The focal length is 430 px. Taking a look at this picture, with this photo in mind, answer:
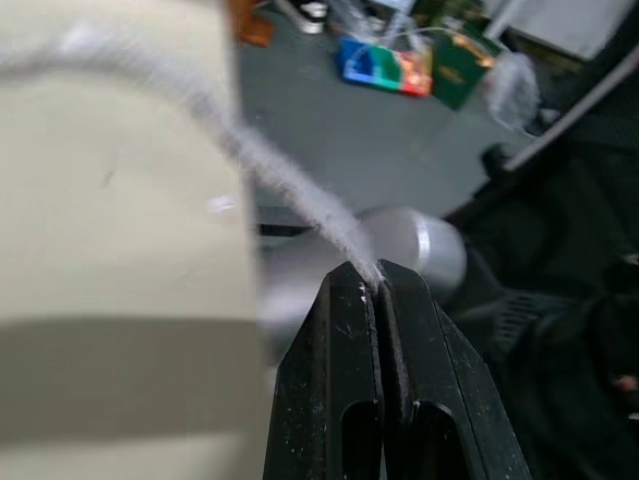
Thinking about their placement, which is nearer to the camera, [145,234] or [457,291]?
[145,234]

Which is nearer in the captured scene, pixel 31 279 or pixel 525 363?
pixel 31 279

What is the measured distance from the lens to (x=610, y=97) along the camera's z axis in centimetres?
27.2

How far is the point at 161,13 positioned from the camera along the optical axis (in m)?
0.173

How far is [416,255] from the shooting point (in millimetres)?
286

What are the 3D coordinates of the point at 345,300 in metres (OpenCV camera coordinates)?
(0.005, 0.011, 0.076)

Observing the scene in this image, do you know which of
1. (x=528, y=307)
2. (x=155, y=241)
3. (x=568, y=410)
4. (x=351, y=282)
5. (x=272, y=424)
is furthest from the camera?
(x=528, y=307)

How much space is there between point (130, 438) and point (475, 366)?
7.1 cm

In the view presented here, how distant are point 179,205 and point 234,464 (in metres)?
0.071

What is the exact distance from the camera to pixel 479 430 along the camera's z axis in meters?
0.058

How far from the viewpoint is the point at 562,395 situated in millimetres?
179

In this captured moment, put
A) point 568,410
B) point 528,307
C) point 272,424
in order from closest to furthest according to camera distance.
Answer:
point 272,424, point 568,410, point 528,307

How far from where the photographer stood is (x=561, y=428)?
0.583 ft

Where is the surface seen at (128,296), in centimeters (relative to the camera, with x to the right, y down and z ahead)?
(-4.7, 1.4, 10.5)

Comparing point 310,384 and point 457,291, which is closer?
point 310,384

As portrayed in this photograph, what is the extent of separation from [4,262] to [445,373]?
101mm

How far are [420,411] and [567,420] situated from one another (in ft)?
0.511

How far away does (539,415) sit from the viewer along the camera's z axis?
0.185 meters

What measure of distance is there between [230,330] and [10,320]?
0.048 meters

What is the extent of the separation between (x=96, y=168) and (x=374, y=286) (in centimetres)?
9.0

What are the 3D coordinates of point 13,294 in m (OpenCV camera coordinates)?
(-0.069, 0.012, 0.097)

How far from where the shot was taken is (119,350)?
9.8 cm

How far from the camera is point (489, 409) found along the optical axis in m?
0.061
